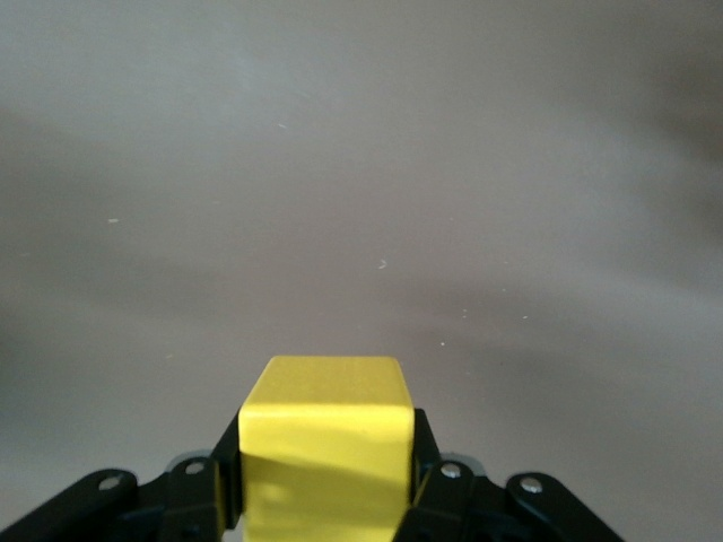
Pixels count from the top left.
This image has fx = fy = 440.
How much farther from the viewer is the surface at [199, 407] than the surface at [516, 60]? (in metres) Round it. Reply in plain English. I'd say 0.09 meters.
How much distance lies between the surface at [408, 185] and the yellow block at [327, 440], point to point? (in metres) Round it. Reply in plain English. Looks like 0.31 meters.
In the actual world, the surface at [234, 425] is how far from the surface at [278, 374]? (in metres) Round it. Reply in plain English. Straight line: 0.02 meters.
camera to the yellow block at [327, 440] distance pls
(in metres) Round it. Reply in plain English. It's 0.13 meters away.
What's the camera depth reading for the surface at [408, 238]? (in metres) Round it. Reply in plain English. Close to 0.41 meters.
